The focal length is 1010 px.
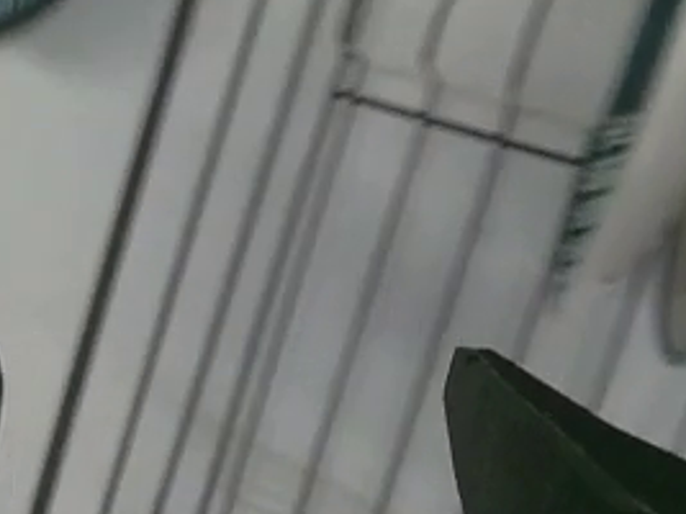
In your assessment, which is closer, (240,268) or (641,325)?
(641,325)

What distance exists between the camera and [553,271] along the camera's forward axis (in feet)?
1.271

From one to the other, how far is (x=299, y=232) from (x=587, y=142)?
122mm

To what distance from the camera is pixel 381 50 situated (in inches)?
16.35

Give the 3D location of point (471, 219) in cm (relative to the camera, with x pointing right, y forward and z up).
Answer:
(4.9, 39.9, 1.5)

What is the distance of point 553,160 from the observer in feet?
1.266

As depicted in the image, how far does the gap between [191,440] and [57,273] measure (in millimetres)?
106

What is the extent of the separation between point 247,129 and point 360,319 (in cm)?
9.7

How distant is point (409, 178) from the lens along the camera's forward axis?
0.410 meters

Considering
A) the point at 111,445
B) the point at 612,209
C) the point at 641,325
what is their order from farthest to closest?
the point at 111,445 > the point at 641,325 > the point at 612,209

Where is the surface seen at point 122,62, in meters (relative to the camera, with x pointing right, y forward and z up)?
(-0.104, 0.466, 0.092)

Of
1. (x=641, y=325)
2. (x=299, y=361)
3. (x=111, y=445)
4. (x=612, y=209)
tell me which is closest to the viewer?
(x=612, y=209)

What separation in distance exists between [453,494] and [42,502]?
20.4 centimetres

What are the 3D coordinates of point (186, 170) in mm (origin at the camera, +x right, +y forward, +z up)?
(-71, 451, 39)

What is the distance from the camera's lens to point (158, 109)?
458 mm

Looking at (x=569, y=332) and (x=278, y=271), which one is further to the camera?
(x=278, y=271)

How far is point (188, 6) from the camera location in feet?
1.484

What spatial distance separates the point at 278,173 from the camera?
17.05 inches

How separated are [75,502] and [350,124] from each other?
22.1cm

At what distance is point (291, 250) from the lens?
16.94 inches

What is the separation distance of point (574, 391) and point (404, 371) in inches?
2.59

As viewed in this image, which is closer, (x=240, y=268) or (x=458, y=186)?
(x=458, y=186)

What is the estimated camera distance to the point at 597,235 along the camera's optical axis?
225mm
